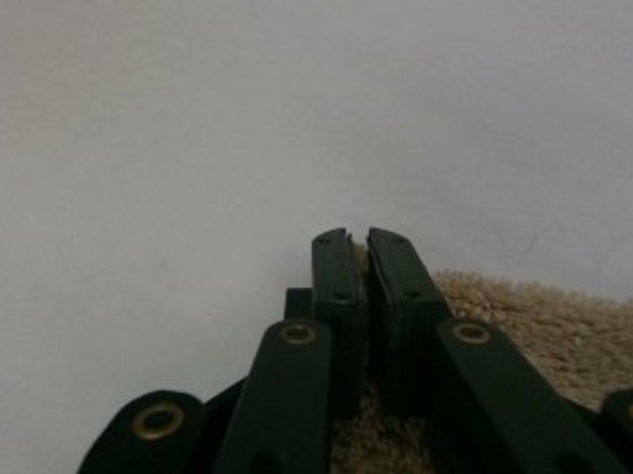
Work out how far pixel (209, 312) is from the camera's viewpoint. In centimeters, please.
11.8 cm
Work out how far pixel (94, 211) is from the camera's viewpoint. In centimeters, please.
13.0 cm
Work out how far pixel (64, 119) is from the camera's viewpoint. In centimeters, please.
14.4 cm
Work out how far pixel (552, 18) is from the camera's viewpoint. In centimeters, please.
15.7 cm
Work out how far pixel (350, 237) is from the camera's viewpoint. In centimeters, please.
9.7 cm
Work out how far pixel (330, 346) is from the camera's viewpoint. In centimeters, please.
6.6 cm
